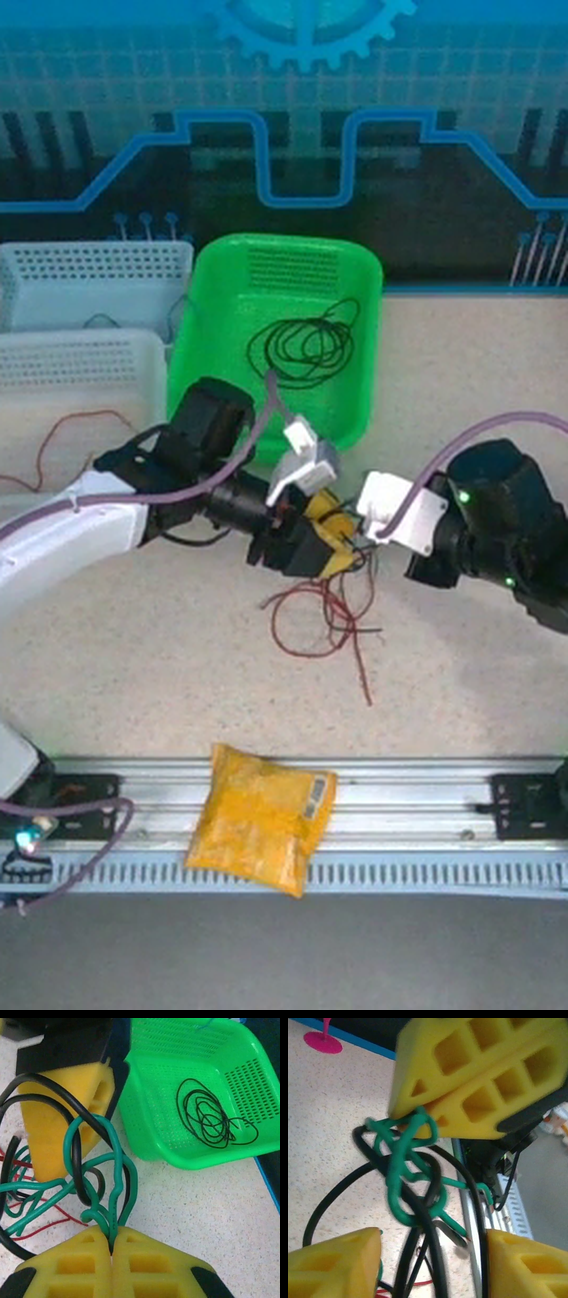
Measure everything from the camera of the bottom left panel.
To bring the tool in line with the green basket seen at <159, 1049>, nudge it right.
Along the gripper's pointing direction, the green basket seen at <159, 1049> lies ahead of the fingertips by 43.5cm.
